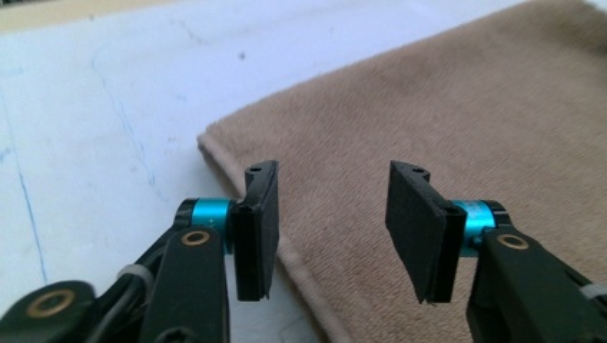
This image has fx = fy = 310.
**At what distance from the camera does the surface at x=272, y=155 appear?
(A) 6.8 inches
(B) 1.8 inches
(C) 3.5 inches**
A

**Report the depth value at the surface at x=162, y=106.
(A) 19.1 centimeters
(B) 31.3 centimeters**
A

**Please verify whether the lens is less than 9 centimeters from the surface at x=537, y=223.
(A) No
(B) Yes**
A

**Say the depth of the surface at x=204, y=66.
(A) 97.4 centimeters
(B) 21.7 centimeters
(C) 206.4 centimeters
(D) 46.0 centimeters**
B

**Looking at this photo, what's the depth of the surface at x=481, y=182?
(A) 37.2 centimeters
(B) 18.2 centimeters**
B

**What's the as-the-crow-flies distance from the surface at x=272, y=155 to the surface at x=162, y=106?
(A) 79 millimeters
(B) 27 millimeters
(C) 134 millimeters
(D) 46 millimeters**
A

